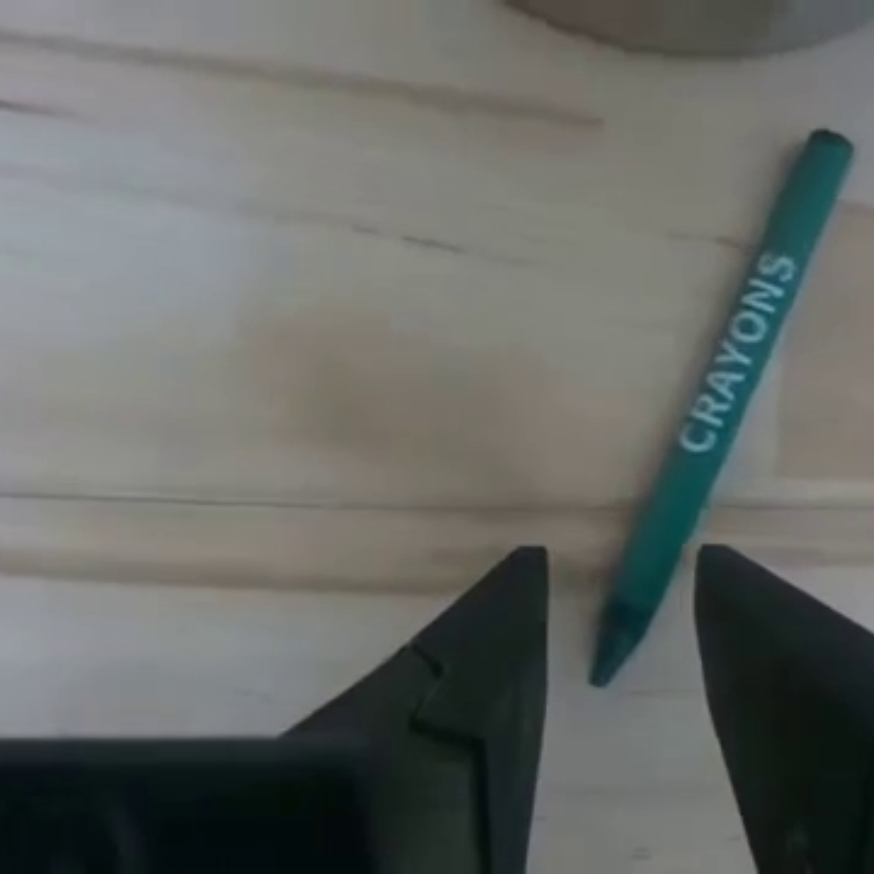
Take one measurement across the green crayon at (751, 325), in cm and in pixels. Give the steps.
Physical size ≈ 9.4 cm
Opposite edges: (595, 682), (836, 133)
Size in the image = √((836 - 595)² + (682 - 133)²) = 600 px
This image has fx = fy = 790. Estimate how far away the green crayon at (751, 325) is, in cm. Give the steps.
Distance from the camera = focal length · physical size / size in the image = 790 · 9.4 / 600 = 12.4 cm
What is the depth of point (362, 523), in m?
0.117
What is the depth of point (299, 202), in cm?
11.4
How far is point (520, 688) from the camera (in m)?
0.076
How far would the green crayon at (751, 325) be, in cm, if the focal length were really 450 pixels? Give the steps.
Distance from the camera = focal length · physical size / size in the image = 450 · 9.4 / 600 = 7.0 cm
